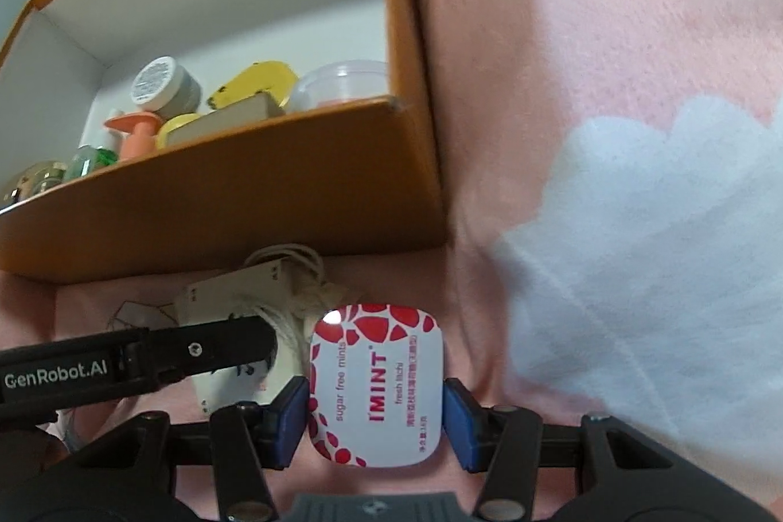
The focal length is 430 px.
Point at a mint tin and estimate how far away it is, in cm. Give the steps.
Location: (375, 388)
Edge pixels: (373, 468), (379, 304)
Size in pixels = sqrt((379 - 373)**2 + (468 - 304)**2) = 164 px
Actual size ~ 5.2 cm
Depth = focal length * actual size / size in pixels = 430 * 5.2 / 164 = 13.6 cm
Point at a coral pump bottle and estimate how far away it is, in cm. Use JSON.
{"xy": [135, 131], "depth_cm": 23.6}
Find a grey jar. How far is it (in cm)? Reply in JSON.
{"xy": [162, 84], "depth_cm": 22.9}
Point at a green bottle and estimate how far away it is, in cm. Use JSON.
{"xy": [88, 160], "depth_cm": 22.1}
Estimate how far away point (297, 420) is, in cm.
11.6
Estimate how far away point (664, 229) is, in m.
0.079
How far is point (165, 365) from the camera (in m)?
0.131
